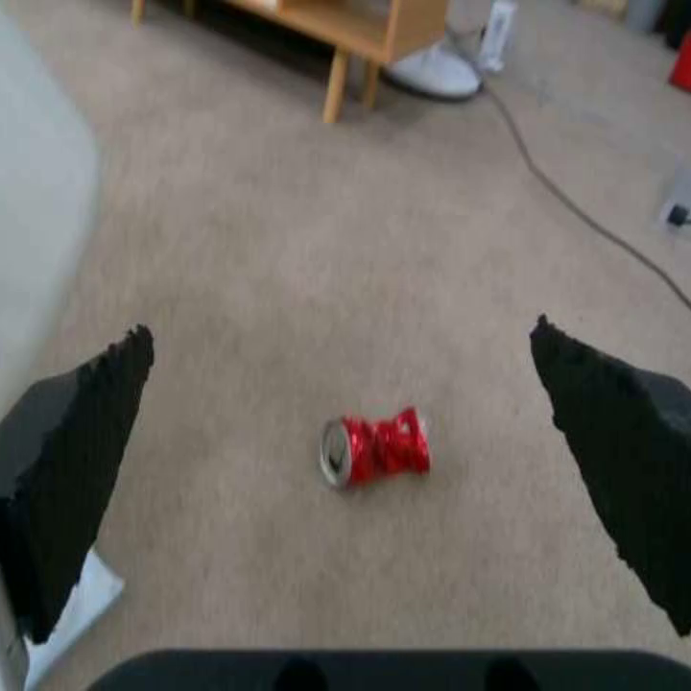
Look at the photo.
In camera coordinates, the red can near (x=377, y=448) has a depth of 501 millimetres.
